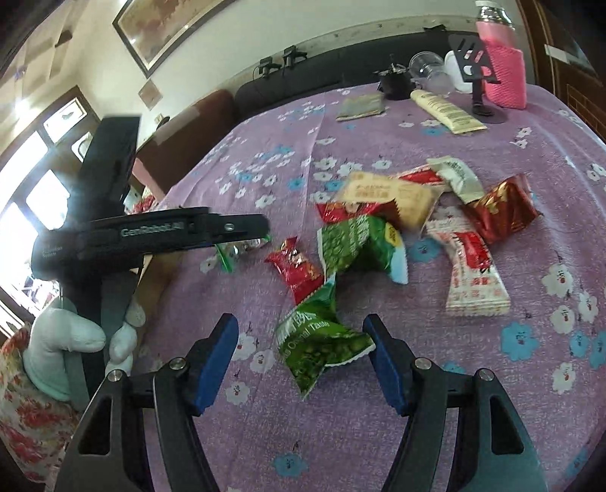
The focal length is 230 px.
farthest of the spot at x=247, y=58 and the purple floral cloth at x=378, y=435: spot at x=247, y=58
the green pea packet at x=321, y=346 distance from the purple floral cloth at x=378, y=435 (millimeters): 57
the green pea packet at x=321, y=346 depth (millimeters): 106
deeper object, the spot at x=365, y=142 vs the spot at x=166, y=176: spot at x=166, y=176
the spot at x=365, y=142 to the spot at x=246, y=213 straight line (millimeters): 164
Distance (the spot at x=375, y=381, the spot at x=166, y=336) (millimeters): 189
